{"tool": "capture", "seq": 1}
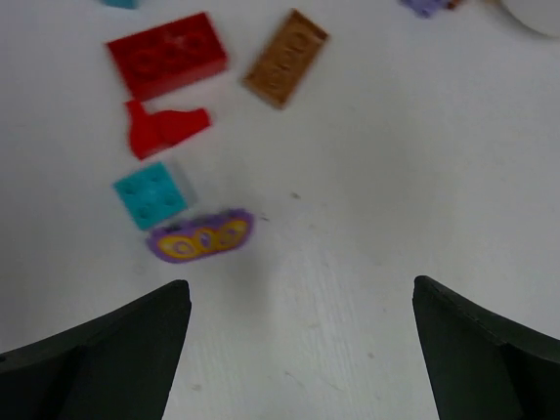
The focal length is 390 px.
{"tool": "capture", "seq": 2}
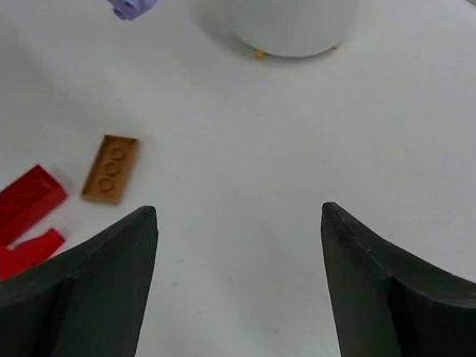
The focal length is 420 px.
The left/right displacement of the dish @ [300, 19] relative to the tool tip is 5.0 centimeters to the right.
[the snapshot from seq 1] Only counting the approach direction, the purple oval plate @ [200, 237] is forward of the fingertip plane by 6.3 centimeters.
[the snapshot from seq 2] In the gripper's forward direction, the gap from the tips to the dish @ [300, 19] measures 27.1 centimeters.
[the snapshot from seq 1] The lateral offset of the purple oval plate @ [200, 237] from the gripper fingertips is 6.1 centimeters to the left.
